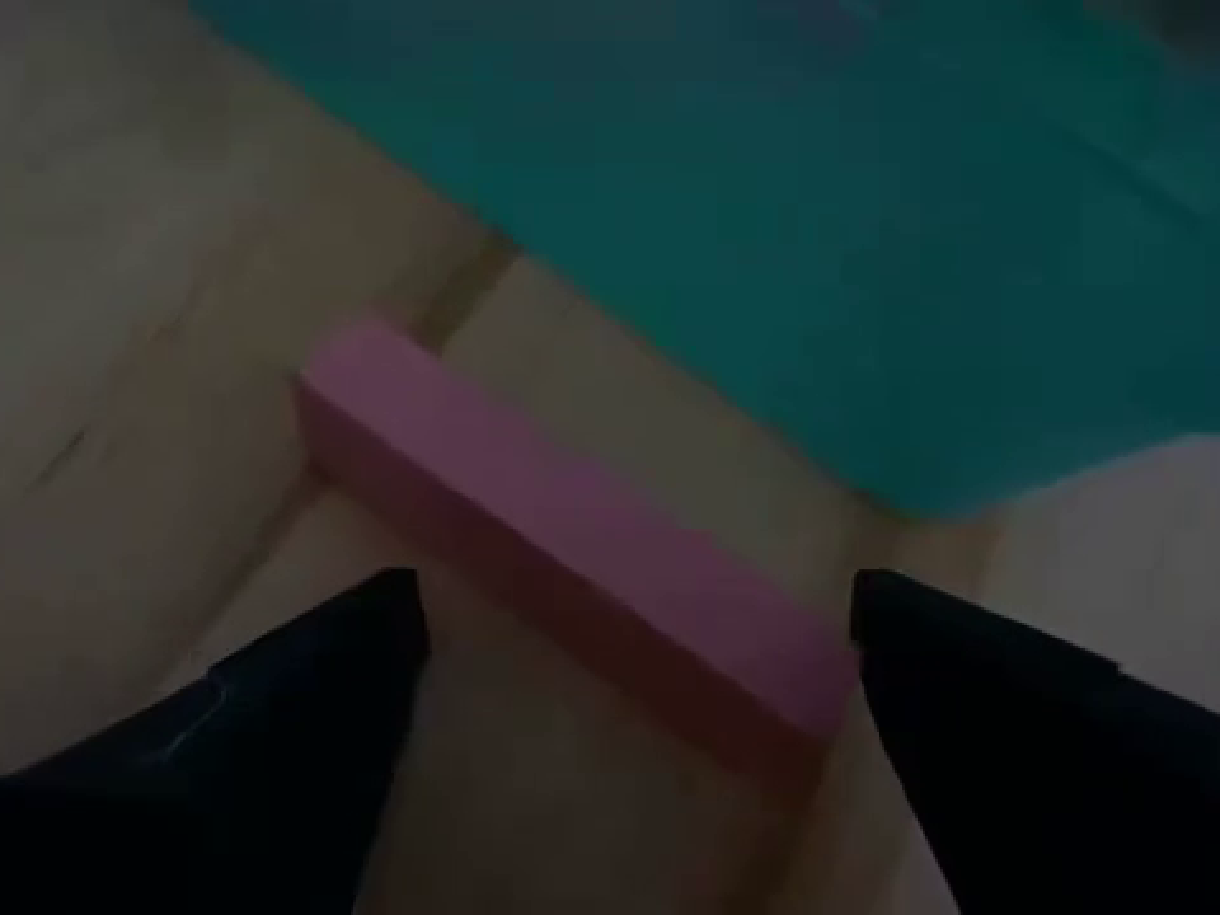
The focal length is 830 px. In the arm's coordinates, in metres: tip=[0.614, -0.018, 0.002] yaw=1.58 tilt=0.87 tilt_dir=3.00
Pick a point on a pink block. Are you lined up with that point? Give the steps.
Pink block: pixel (578, 565)
Where the gripper would land if lowered straight down: (640, 602)
Gap right in the image ≈ -0.012 m
Gap up in the image ≈ -0.003 m
Image right, in the arm's axes = (cos(yaw), sin(yaw)) = (cos(1.58), sin(1.58)) = (-0.009, 1.000)
Image up, in the arm's axes = (-sin(yaw), cos(yaw)) = (-1.000, -0.009)
Move = gap right * image right + gap up * image up = -0.012 * (-0.009, 1.000) + (-0.003) * (-1.000, -0.009) = (0.003, -0.012) m
New position = tip + move = (0.614, -0.018) + (0.003, -0.012) = (0.617, -0.030) m
Length of the move = sqrt(0.003^2 + (-0.012)^2) = 0.012 m
Lined up (within 0.02 m)? 0.012 < 0.02, so yes
